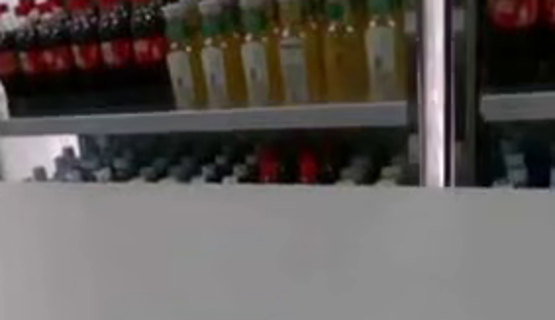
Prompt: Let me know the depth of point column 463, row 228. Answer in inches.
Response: About 20.2 inches.

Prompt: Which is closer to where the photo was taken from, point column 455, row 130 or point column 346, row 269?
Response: Point column 346, row 269.

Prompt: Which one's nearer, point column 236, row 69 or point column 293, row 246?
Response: Point column 293, row 246.

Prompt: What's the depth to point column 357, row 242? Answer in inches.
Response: About 20.1 inches.

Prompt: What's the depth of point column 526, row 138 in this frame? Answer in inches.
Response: About 49.6 inches.

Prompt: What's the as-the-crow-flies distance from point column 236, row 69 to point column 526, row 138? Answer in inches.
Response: About 21.2 inches.

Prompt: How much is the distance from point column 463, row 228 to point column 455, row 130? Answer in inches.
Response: About 22.4 inches.

